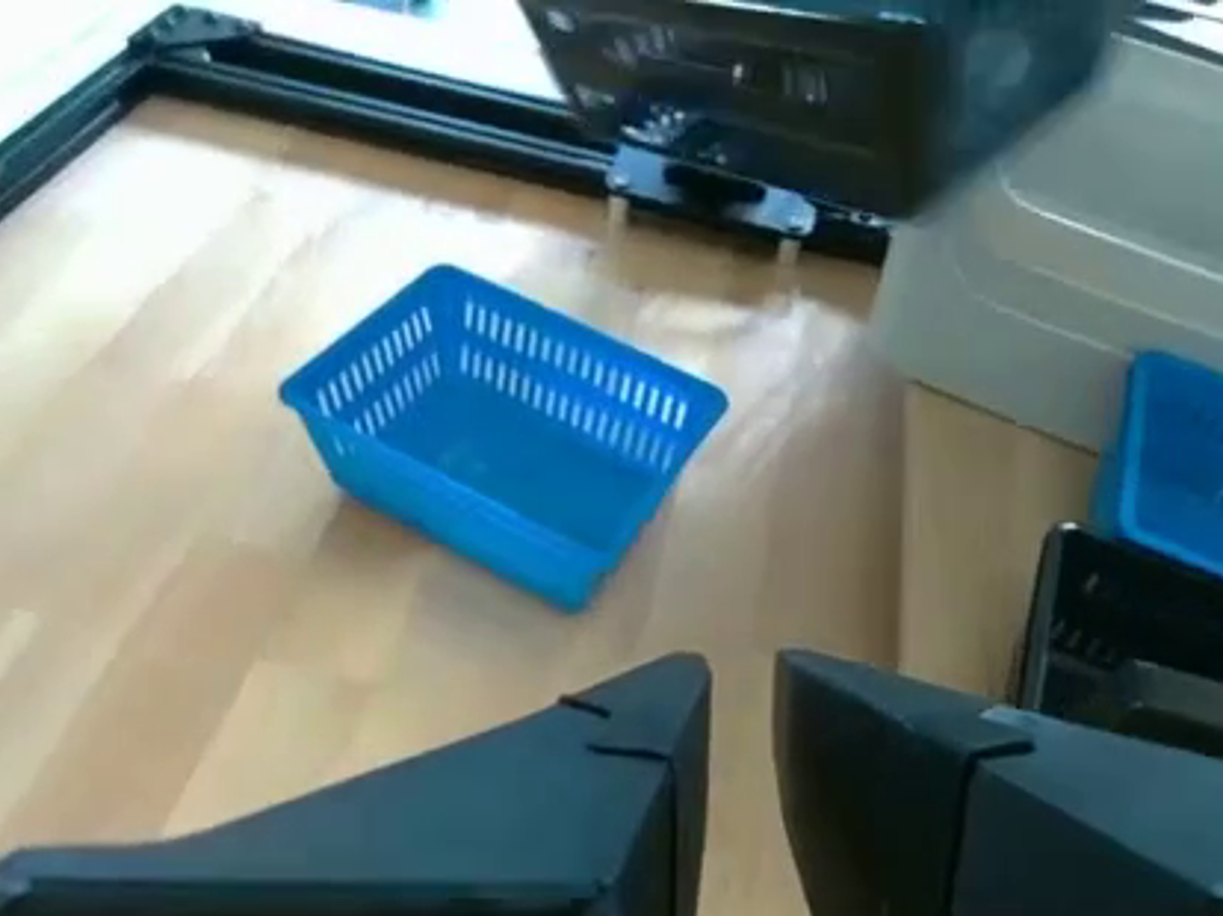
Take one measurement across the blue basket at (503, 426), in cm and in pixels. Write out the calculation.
True size ≈ 12.1 cm
Edge pixels: (429, 534), (550, 310)
Apparent size = √((550 - 429)² + (534 - 310)²) = 255 px
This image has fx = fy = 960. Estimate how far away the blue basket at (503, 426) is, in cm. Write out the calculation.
Depth = focal length × true size / apparent size = 960 × 12.1 / 255 = 45.6 cm
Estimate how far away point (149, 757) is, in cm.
34.5
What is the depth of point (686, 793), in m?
0.073
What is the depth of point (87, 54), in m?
0.639
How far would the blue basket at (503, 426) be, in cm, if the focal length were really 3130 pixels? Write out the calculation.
Depth = focal length × true size / apparent size = 3130 × 12.1 / 255 = 148.5 cm
